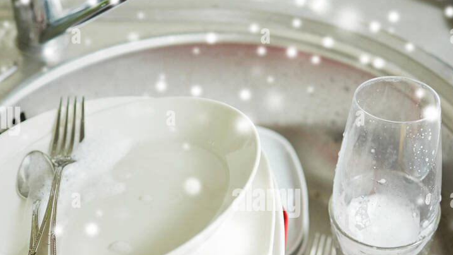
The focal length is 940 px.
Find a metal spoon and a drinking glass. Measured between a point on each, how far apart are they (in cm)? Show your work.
Metal spoon: at (28, 178), depth ~ 64.9 cm
Drinking glass: at (388, 171), depth ~ 70.9 cm
Difference in the image plane ~ 25.6 cm
Depth difference = 70.9 - 64.9 = 6.0 cm
Distance = sqrt(difference in the image plane**2 + depth difference**2) = sqrt(25.6**2 + 6.0**2) = 26.3 cm
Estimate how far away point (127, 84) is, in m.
0.85
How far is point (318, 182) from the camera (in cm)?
85.4
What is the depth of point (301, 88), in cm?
84.8
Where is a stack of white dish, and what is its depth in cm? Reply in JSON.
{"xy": [124, 233], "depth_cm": 64.3}
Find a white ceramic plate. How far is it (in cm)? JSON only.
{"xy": [109, 194], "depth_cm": 66.9}
